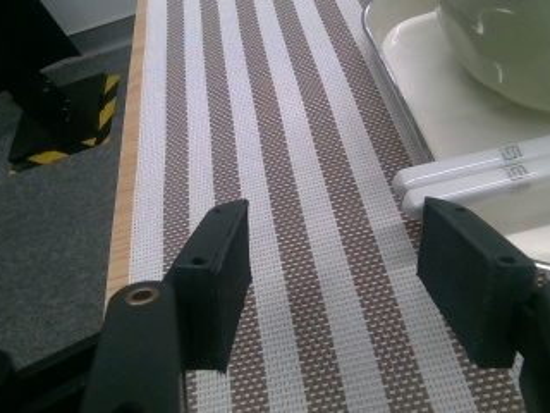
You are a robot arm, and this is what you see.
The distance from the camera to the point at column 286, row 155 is 15.7 cm.
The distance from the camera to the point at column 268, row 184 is 15.1 cm.
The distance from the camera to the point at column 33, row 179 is 111.5 cm.
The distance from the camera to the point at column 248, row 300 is 12.8 cm.
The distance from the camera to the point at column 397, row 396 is 10.2 cm.
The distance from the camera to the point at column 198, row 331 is 7.4 cm.
